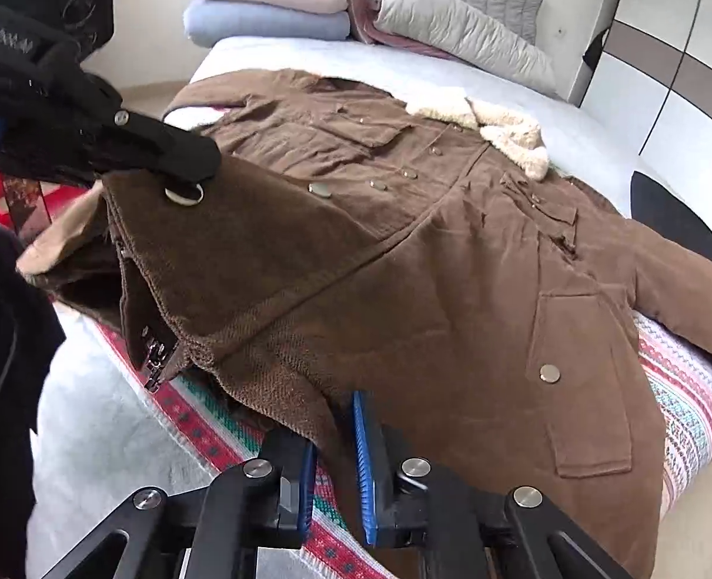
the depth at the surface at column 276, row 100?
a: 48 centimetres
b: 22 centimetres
a: 48 centimetres
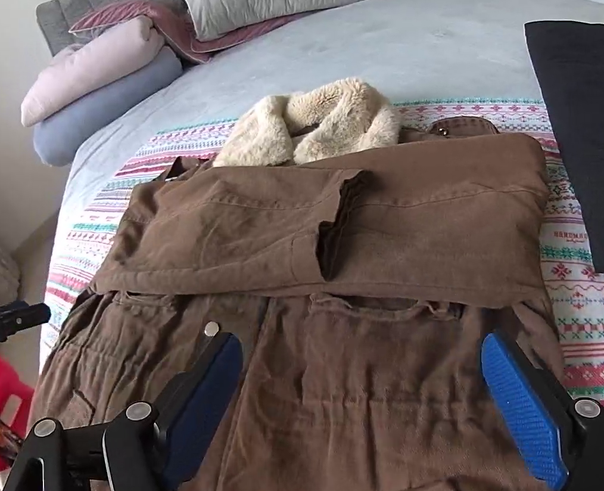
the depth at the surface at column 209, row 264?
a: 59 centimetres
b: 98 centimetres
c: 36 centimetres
c: 36 centimetres
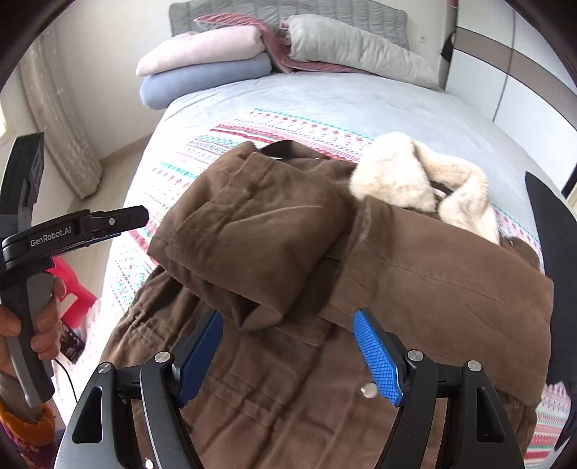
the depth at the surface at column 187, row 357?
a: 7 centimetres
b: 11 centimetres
a: 7 centimetres
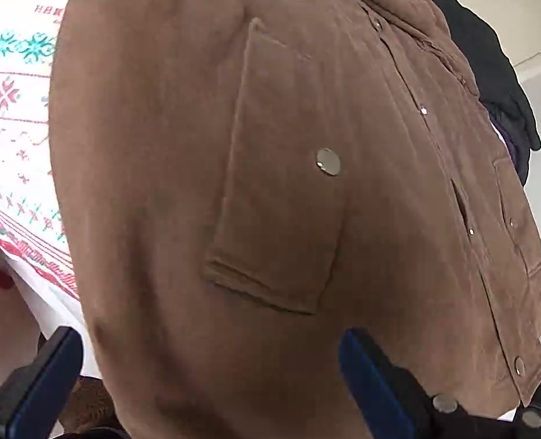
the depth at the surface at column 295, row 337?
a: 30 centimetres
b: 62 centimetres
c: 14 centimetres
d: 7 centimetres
c: 14 centimetres
